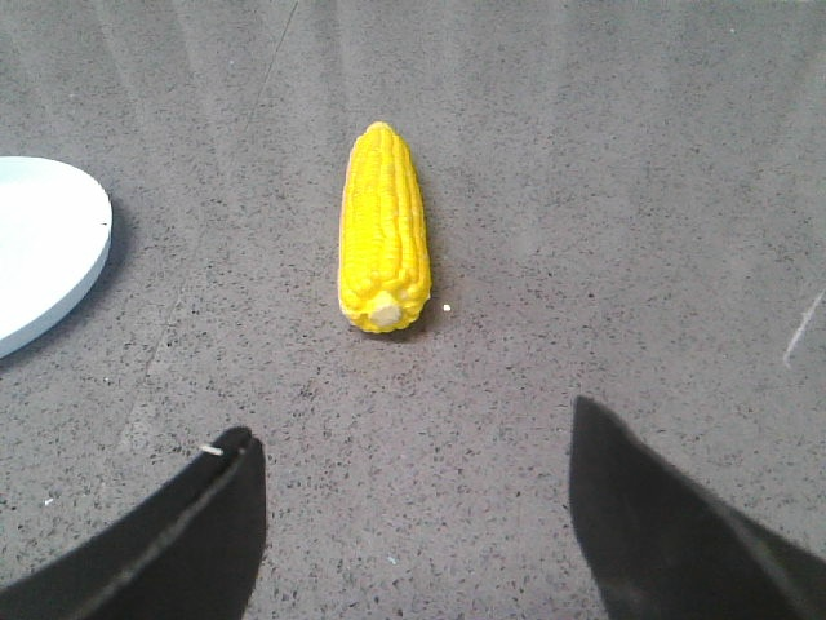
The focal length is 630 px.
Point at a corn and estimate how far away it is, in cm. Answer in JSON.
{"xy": [382, 251], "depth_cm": 32.1}
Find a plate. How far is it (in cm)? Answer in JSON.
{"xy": [56, 209], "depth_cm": 41.5}
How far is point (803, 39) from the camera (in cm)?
58.3
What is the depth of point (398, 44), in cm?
58.5
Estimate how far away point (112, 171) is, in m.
0.453
